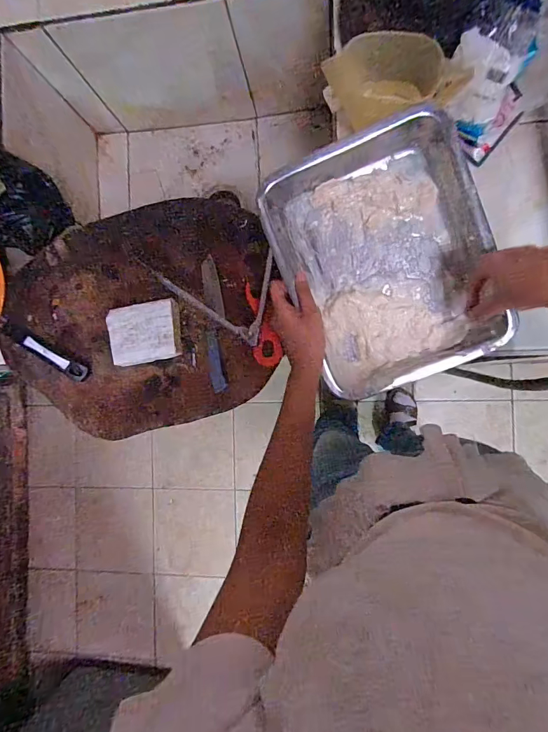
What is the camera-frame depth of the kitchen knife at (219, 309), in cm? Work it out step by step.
Edges: (210, 255), (220, 393)
Real span parallel to the image plane: about 18.9 cm
Apparent span = sqrt((220 - 210)^2 + (393 - 255)^2) = 138 px
Focal length: about 400 px
Depth = focal length * real span / apparent span = 400 * 18.9 / 138 = 54.8 cm
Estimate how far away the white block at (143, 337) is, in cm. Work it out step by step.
Edges: (109, 340), (180, 327)
Real span parallel to the image plane: about 9.8 cm
Apparent span = sqrt((180 - 109)^2 + (340 - 327)^2) = 72 px
Depth = focal length * real span / apparent span = 400 * 9.8 / 72 = 54.4 cm
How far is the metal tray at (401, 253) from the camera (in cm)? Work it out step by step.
Edges: (345, 137), (431, 376)
Real span parallel to the image plane: about 32.0 cm
Apparent span = sqrt((431 - 345)^2 + (376 - 137)^2) = 254 px
Depth = focal length * real span / apparent span = 400 * 32.0 / 254 = 50.4 cm
